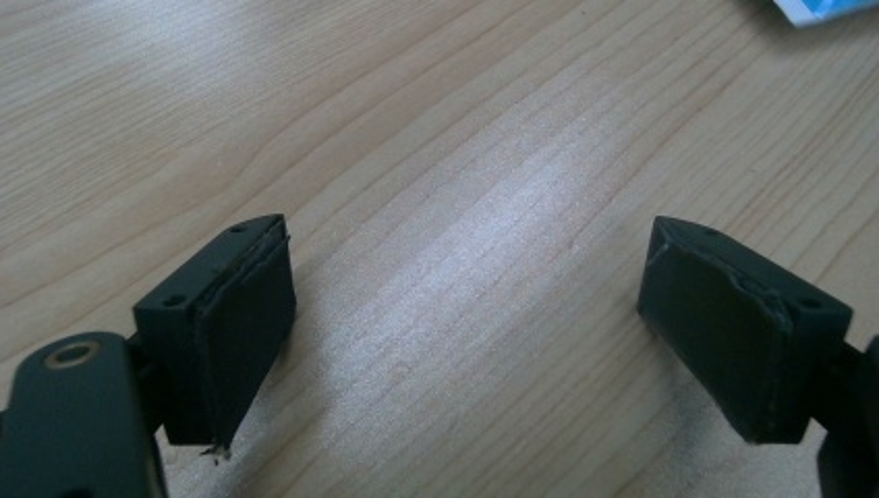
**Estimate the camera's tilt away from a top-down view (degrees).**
25

